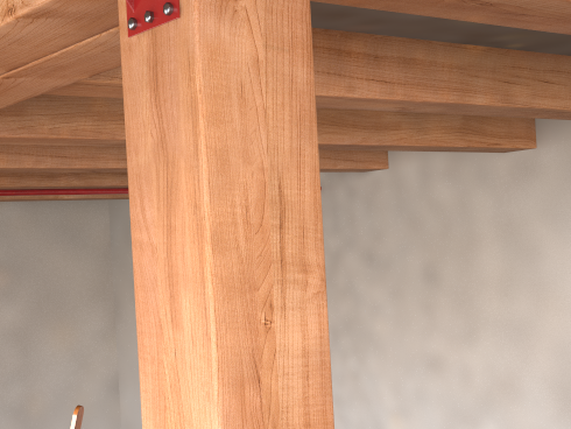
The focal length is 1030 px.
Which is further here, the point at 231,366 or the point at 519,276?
the point at 519,276

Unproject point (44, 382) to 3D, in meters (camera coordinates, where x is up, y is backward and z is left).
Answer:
(-1.88, -11.42, 2.69)

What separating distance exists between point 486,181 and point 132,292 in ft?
17.4

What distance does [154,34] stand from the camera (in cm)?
208

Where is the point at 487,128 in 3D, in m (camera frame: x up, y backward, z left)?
(0.57, -6.96, -1.35)

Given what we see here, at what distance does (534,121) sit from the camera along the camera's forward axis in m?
7.28

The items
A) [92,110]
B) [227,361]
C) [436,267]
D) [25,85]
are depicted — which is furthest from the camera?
[436,267]

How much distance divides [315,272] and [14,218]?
9710 millimetres

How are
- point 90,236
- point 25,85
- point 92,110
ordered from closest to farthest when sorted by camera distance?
point 25,85 → point 92,110 → point 90,236

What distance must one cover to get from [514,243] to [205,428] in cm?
577

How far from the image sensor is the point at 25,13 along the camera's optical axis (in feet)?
7.55

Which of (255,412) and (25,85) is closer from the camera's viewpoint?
(255,412)

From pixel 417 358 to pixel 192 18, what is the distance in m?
6.55

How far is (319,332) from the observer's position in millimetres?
2110

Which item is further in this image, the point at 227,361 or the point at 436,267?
the point at 436,267

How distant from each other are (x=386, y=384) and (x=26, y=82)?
5.87 metres

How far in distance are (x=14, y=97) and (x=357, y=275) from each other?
5605 millimetres

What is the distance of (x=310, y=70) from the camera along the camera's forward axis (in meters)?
2.14

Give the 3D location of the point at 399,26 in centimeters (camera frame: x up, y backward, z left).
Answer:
(75, -418, -45)

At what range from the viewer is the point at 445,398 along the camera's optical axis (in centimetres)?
800

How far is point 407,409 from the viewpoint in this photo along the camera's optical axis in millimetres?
8326

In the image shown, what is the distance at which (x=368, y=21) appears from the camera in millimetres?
4056

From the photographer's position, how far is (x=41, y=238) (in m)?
11.5
